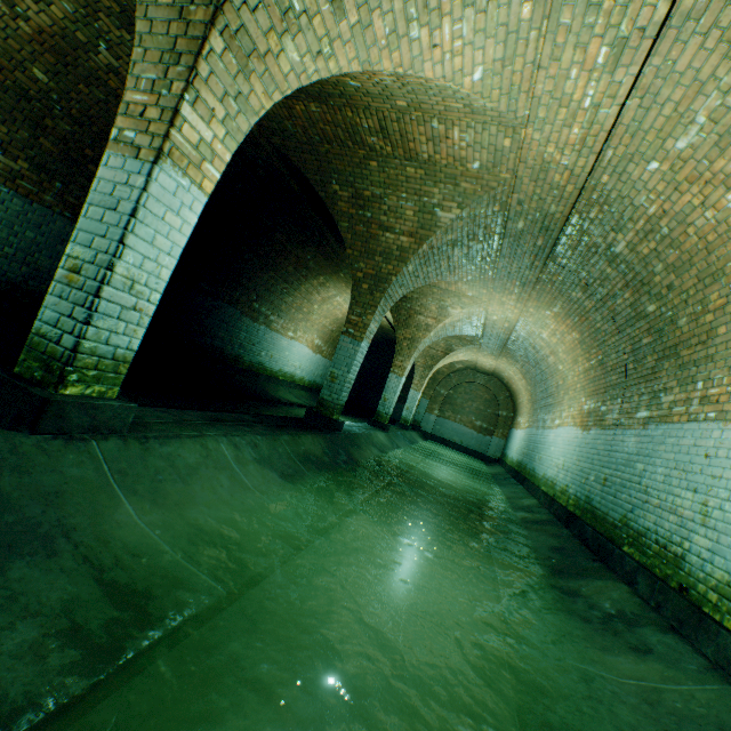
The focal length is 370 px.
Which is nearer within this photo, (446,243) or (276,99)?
(276,99)

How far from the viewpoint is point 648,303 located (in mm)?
5133

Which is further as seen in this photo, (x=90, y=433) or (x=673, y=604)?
(x=673, y=604)

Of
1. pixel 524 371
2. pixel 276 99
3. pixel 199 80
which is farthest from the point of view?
pixel 524 371

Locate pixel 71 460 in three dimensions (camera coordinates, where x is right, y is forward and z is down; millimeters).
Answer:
(-1727, 2146, 560)

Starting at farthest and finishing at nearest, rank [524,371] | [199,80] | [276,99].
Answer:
[524,371], [276,99], [199,80]

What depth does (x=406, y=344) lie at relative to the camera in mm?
11867

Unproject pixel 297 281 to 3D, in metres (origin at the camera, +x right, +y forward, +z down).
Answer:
(-2.33, 12.51, -2.87)

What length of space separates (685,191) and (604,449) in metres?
4.05

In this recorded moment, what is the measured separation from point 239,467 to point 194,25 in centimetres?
335

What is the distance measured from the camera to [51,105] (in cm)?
542

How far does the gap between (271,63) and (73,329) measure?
235 centimetres

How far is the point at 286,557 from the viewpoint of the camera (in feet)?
8.78

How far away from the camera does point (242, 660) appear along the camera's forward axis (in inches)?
68.4

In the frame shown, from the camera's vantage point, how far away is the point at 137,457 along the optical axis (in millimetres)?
2574

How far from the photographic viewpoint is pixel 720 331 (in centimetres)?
385

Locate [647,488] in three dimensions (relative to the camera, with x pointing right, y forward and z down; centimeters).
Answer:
(344, 447, 150)

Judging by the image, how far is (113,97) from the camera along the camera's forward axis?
18.7 feet

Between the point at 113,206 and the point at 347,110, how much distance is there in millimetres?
3759

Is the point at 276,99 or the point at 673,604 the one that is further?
the point at 673,604

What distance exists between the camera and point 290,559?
2781 mm

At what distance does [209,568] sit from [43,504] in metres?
0.90

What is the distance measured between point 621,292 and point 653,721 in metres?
5.30
